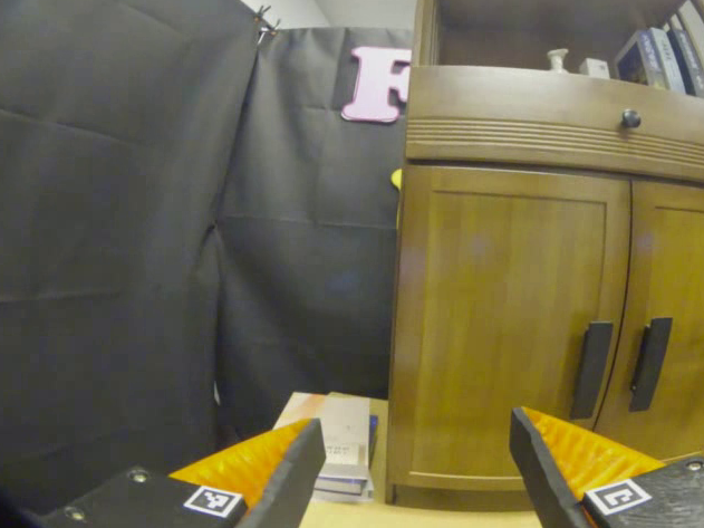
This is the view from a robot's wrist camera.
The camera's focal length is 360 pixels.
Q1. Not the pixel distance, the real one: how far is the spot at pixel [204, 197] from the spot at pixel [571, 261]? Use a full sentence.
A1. The estimated distance from the spot at pixel [571, 261] to the spot at pixel [204, 197] is 0.877 m.

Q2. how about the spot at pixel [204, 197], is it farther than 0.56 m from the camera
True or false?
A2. true

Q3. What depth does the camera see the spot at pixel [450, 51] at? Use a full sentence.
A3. The spot at pixel [450, 51] has a depth from the camera of 0.743 m.

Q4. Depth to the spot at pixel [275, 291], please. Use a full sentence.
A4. The spot at pixel [275, 291] has a depth from the camera of 0.986 m.

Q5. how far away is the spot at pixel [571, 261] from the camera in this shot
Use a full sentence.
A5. Relative to the camera, the spot at pixel [571, 261] sits at a depth of 0.367 m.

